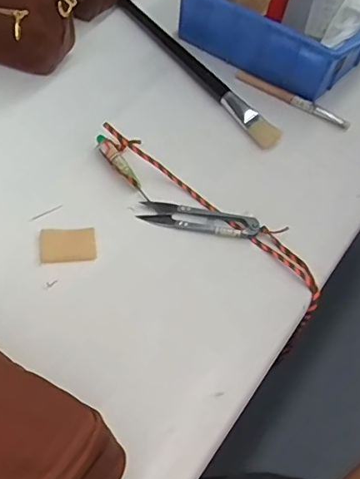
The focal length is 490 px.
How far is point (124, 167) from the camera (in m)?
0.440
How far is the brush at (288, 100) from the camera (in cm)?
50.2
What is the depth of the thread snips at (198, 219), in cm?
41.4
